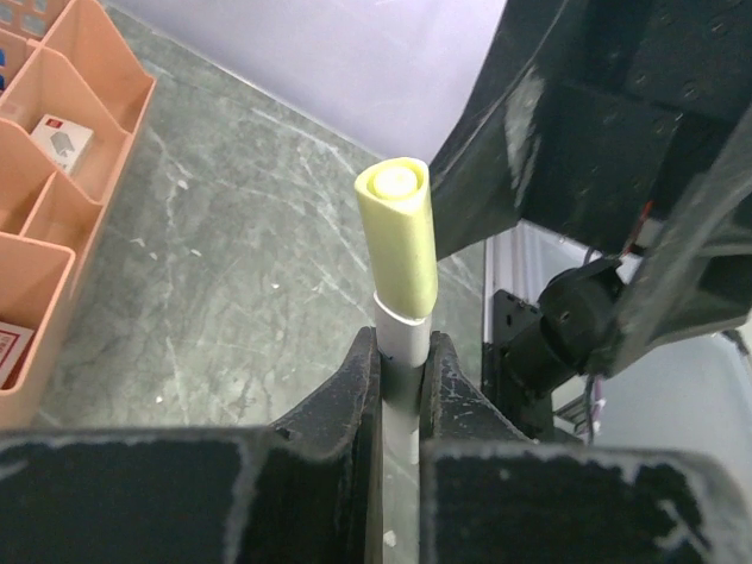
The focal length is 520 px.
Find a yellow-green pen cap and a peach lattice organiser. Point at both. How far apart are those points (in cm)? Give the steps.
Yellow-green pen cap: pixel (392, 183), depth ≈ 8.0 cm
Peach lattice organiser: pixel (33, 58), depth ≈ 32.5 cm
Gap in the image plane ≈ 28.0 cm
Depth gap = 32.5 − 8.0 = 24.5 cm
Straight-line distance = √(gap in the image plane² + depth gap²) = √(28.0² + 24.5²) = 37.2 cm
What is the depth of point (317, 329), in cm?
43.1
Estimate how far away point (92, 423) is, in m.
0.302
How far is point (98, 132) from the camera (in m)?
0.381
